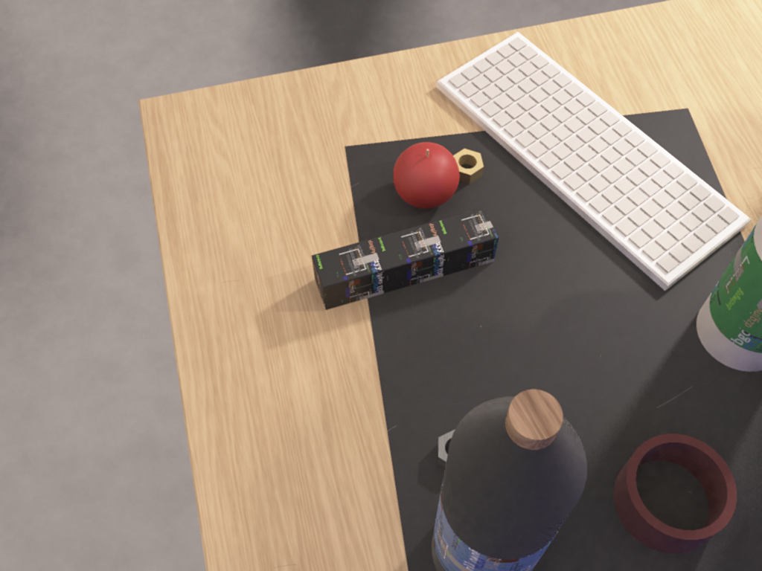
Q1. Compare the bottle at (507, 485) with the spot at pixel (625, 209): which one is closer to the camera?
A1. The bottle at (507, 485)

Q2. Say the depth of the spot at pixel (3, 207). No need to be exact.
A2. 69 inches

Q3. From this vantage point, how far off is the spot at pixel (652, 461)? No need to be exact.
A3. 31 inches

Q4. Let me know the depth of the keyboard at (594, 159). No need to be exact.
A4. 37 inches

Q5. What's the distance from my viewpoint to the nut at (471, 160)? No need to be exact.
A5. 37 inches

